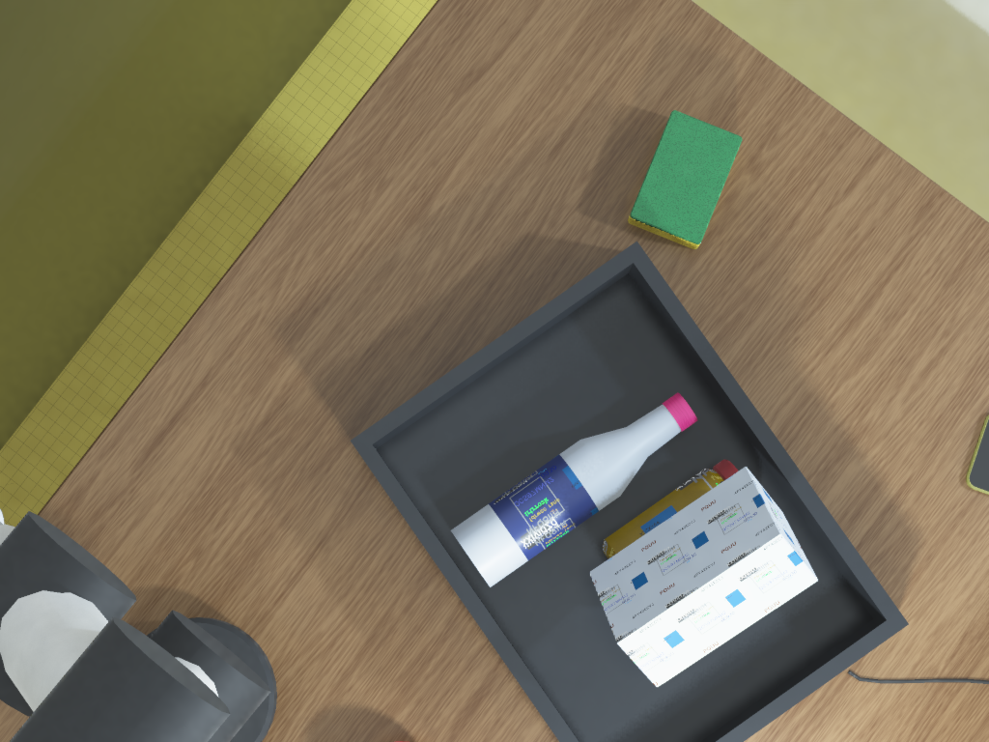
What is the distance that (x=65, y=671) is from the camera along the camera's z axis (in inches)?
65.77

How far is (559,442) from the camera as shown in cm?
215.4

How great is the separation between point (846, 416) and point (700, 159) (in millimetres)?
262

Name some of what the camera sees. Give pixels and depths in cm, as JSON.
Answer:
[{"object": "sponge", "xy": [685, 180], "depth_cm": 213.8}, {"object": "bottle", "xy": [565, 492], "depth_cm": 209.0}]

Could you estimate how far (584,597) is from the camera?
2.142 m

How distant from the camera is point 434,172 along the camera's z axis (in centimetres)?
217.7

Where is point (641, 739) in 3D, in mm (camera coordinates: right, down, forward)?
(129, 322, 2132)

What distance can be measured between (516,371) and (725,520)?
0.261m

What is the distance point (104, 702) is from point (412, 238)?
67.7 centimetres

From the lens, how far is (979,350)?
2.165 meters

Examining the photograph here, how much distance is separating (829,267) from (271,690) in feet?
2.023

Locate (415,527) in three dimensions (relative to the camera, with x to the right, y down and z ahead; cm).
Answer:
(-6.7, 13.4, 207.5)

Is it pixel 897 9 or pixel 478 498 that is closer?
pixel 478 498

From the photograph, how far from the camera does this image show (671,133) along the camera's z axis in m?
2.142

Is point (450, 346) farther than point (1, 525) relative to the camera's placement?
Yes

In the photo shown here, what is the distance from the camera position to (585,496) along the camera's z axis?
6.866 ft

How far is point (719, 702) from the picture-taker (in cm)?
213.5
